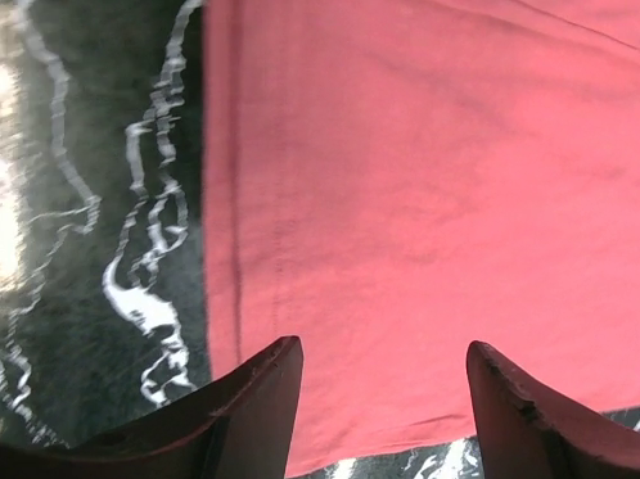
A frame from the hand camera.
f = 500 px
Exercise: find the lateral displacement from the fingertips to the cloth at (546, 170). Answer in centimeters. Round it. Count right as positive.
7
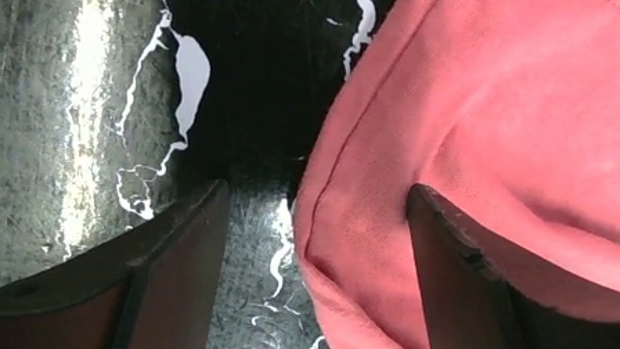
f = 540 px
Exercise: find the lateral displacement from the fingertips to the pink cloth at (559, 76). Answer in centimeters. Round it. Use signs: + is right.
7
